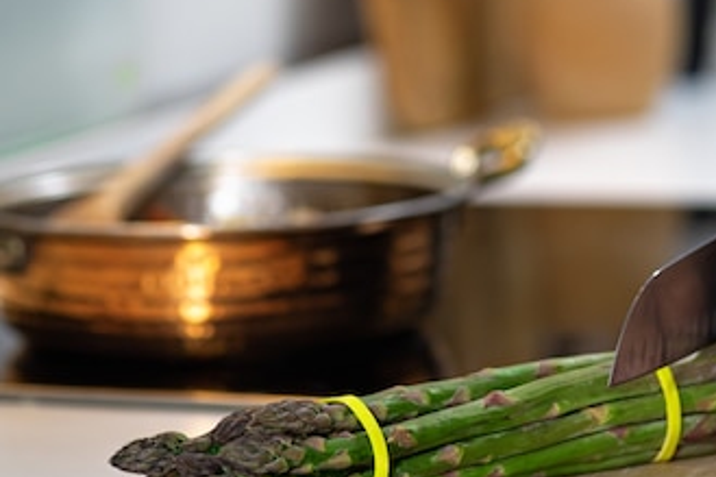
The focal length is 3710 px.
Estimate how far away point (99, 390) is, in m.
1.500
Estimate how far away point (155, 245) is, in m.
1.481
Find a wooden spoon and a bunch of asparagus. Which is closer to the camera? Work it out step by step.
Wooden spoon: at (162, 155), depth ≈ 163.3 cm
Bunch of asparagus: at (438, 438), depth ≈ 130.9 cm
Compare the depths: 130.9 < 163.3
Answer: bunch of asparagus
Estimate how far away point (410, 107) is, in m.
2.182
